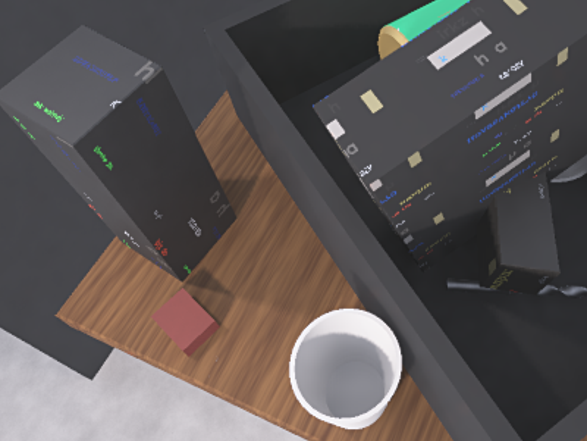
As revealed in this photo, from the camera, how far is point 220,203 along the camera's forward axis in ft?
1.702

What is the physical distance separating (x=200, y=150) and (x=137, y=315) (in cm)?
15.2

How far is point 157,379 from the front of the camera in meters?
1.249

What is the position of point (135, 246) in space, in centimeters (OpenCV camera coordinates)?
(-12.4, 1.8, 52.8)

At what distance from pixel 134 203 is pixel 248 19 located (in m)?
0.181

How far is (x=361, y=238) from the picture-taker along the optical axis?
0.392 meters

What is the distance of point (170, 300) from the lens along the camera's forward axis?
511 mm

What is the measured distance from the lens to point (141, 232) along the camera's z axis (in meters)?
0.457

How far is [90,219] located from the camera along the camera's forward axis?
1.074 meters

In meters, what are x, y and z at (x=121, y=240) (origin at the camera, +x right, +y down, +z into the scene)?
(-0.141, 0.014, 0.553)

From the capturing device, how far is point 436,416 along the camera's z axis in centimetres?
44.9

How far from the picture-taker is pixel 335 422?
38.3cm
